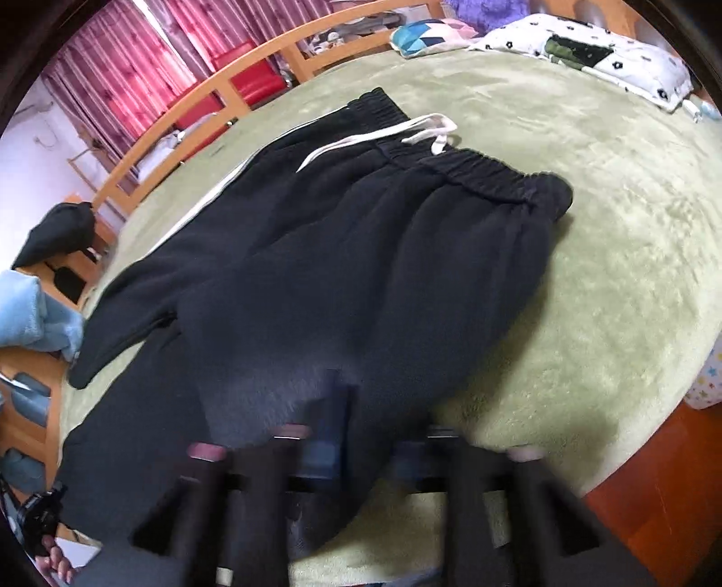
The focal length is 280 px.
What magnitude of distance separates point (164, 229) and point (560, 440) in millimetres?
763

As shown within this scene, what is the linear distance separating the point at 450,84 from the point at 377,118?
0.226 metres

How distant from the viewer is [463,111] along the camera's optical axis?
28.4 cm

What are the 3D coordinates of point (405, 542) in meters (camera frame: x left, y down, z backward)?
(-0.020, 0.118, -0.101)

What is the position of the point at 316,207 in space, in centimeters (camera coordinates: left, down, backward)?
(4.5, -8.9, -23.4)

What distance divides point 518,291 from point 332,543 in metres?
0.169

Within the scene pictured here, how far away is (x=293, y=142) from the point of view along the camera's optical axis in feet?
0.997

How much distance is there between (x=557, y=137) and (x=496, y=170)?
12.7 centimetres

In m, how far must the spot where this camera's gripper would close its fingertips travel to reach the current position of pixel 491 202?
0.140

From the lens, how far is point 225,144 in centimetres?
68.6

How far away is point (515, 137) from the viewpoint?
221 millimetres

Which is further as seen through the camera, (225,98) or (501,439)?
(225,98)

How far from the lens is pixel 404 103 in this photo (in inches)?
14.21

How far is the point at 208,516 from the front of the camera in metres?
0.044

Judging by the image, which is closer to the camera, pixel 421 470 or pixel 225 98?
pixel 421 470

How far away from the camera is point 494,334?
12.1 cm

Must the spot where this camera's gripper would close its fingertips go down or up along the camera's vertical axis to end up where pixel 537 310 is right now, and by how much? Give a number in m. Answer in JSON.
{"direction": "up", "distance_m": 0.034}

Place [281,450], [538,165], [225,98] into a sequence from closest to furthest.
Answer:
[281,450] → [538,165] → [225,98]

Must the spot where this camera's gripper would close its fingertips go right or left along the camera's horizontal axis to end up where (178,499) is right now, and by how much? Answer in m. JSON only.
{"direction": "left", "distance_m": 0.050}

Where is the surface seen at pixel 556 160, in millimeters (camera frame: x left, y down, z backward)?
(-174, -135, -185)

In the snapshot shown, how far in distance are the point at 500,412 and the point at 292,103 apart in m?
0.893

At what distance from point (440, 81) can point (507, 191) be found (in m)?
0.403

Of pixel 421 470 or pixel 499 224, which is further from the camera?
pixel 499 224

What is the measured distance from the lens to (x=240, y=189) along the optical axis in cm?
30.0

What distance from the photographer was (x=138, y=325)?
245 mm

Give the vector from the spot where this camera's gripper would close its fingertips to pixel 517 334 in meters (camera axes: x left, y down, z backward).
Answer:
(-0.080, -0.022, -0.004)

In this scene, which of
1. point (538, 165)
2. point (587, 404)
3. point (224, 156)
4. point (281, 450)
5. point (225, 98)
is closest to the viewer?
point (281, 450)
